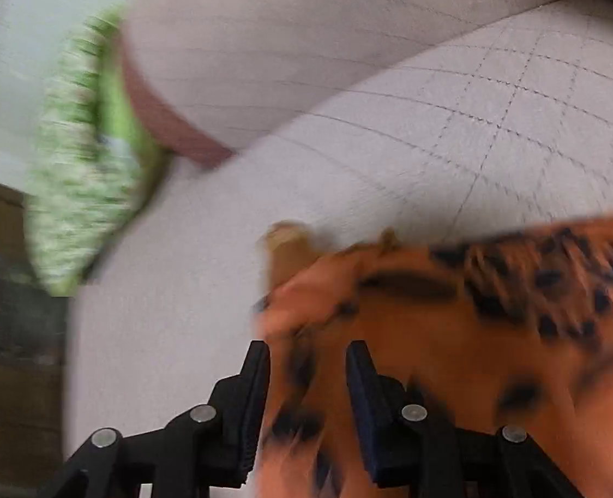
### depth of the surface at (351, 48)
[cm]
Somewhere near 22.6 centimeters.

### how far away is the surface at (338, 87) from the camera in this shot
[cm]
The surface at (338, 87) sits about 26.1 centimeters away.

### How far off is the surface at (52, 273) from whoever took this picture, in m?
Roughly 0.498 meters.

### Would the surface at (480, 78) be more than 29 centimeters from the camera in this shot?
no

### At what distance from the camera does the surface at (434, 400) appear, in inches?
3.7 inches or so.

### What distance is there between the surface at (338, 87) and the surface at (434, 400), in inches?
Best guess: 9.8 inches.

